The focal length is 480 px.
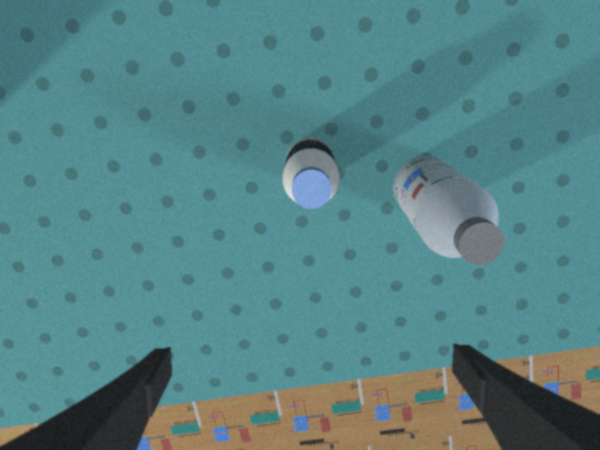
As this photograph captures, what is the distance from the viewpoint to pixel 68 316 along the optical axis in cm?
53.1

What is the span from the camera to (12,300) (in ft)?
1.73

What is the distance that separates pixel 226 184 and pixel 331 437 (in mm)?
1328

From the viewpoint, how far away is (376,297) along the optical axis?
52.0 centimetres

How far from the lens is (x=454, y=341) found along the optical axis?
53.6 centimetres

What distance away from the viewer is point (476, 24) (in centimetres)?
43.5

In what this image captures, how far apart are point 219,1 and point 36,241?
305 millimetres

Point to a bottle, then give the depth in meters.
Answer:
[311, 172], 0.361 meters

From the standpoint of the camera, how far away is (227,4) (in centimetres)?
43.2

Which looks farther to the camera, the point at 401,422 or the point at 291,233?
the point at 401,422

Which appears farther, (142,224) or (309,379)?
(309,379)

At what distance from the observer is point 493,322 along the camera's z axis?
0.53m

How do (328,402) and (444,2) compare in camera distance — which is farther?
(328,402)

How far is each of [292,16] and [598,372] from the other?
5.055ft

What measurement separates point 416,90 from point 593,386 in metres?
1.46

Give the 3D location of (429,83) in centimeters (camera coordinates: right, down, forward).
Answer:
(12.1, -13.2, 45.2)

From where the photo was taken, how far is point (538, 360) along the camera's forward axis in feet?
4.85

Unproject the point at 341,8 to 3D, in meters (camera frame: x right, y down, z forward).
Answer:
(0.037, -0.193, 0.433)
